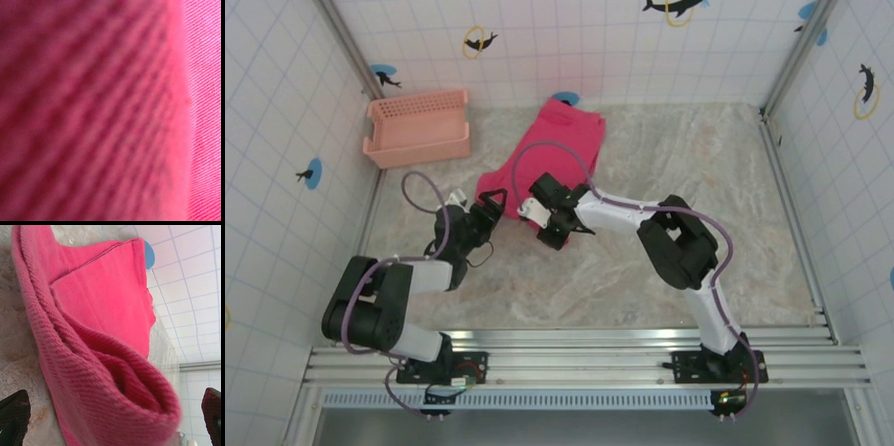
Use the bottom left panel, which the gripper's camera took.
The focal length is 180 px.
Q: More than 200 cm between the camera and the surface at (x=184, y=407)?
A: No
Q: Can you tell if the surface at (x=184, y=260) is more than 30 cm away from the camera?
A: Yes
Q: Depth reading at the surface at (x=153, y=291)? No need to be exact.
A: 56 cm
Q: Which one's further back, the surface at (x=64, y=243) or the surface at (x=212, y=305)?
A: The surface at (x=212, y=305)
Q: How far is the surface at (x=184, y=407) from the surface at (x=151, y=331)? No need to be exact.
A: 49 cm
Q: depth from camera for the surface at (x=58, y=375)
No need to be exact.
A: 11 cm
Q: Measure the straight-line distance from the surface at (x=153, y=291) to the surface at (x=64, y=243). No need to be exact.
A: 38 cm
